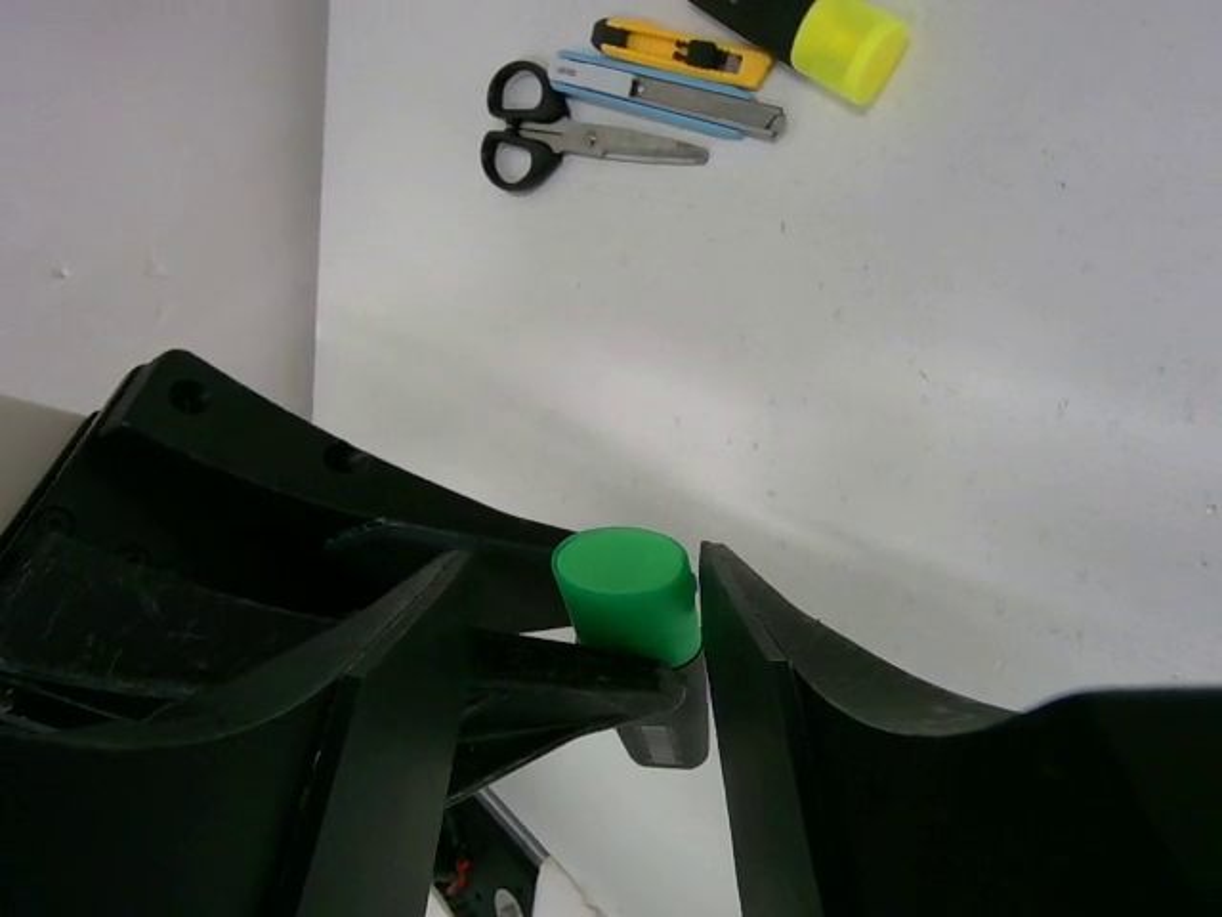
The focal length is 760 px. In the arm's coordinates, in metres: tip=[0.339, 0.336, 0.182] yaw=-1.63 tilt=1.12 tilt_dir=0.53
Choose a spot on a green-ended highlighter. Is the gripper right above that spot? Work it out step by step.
Green-ended highlighter: at (625, 581)
Where the gripper would land: (942, 509)
Offset right in the image ≈ 0.013 m (measured parallel to the ground, though from here the point appears left of the landing spot)
Offset up in the image ≈ -0.002 m
Image right, in the arm's axes = (cos(yaw), sin(yaw)) = (cos(-1.63), sin(-1.63)) = (-0.059, -0.998)
Image up, in the arm's axes = (-sin(yaw), cos(yaw)) = (0.998, -0.059)
Move = offset right × image right + offset up × image up = 0.013 × (-0.059, -0.998) + (-0.002) × (0.998, -0.059) = (-0.003, -0.013) m
Target = tip + move = (0.339, 0.336) + (-0.003, -0.013) = (0.336, 0.323) m
Length of the move = √((-0.003)² + (-0.013)²) = 0.013 m
Lined up (within 0.02 m)? 0.013 < 0.02, so yes
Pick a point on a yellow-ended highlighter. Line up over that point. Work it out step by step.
Yellow-ended highlighter: at (842, 42)
Where the gripper would land: (942, 509)
Offset right in the image ≈ -0.020 m
Offset up in the image ≈ 0.152 m
Image right, in the arm's axes = (cos(yaw), sin(yaw)) = (cos(-1.63), sin(-1.63)) = (-0.059, -0.998)
Image up, in the arm's axes = (-sin(yaw), cos(yaw)) = (0.998, -0.059)
Move = offset right × image right + offset up × image up = -0.020 × (-0.059, -0.998) + 0.152 × (0.998, -0.059) = (0.153, 0.011) m
Target = tip + move = (0.339, 0.336) + (0.153, 0.011) = (0.492, 0.347) m
Length of the move = √(0.153² + 0.011²) = 0.153 m
Lined up before moving (within 0.02 m)? 0.153 ≥ 0.02, so no
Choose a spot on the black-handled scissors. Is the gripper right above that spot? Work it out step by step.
Black-handled scissors: at (596, 142)
Where the gripper would land: (942, 509)
Offset right in the image ≈ -0.156 m
Offset up in the image ≈ 0.163 m
Image right, in the arm's axes = (cos(yaw), sin(yaw)) = (cos(-1.63), sin(-1.63)) = (-0.059, -0.998)
Image up, in the arm's axes = (-sin(yaw), cos(yaw)) = (0.998, -0.059)
Move = offset right × image right + offset up × image up = -0.156 × (-0.059, -0.998) + 0.163 × (0.998, -0.059) = (0.172, 0.146) m
Target = tip + move = (0.339, 0.336) + (0.172, 0.146) = (0.511, 0.482) m
Length of the move = √(0.172² + 0.146²) = 0.226 m
Lined up (within 0.02 m)? 0.226 ≥ 0.02, so no
